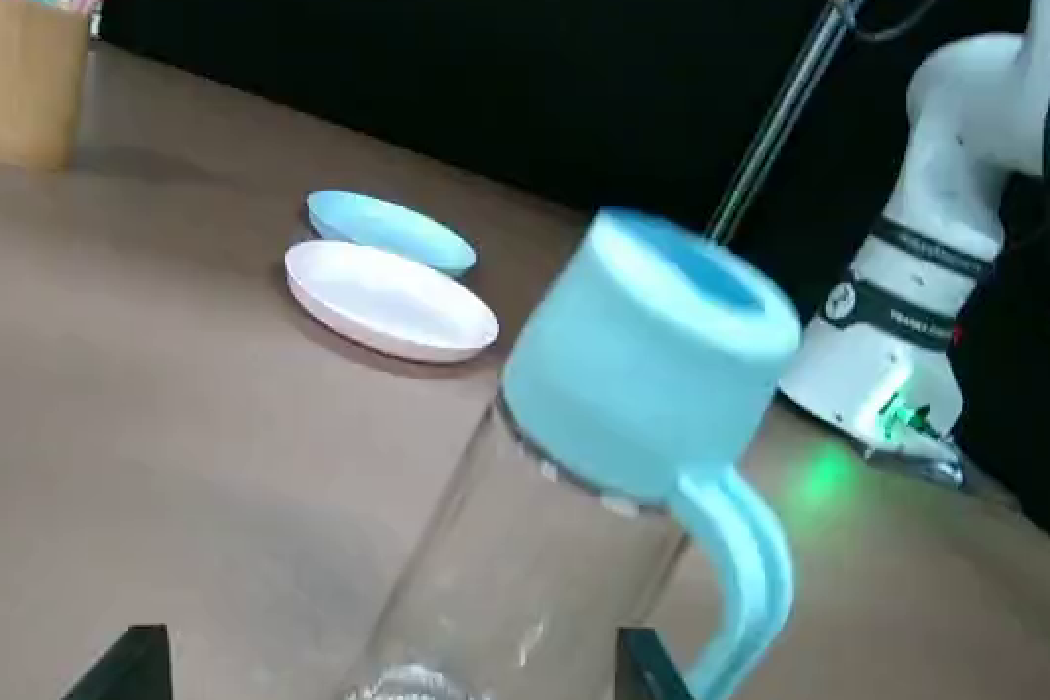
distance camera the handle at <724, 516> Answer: 180 mm
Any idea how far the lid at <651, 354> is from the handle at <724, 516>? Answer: 43 mm
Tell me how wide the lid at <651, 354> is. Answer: 60 mm
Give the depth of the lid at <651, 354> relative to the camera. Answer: 174 mm
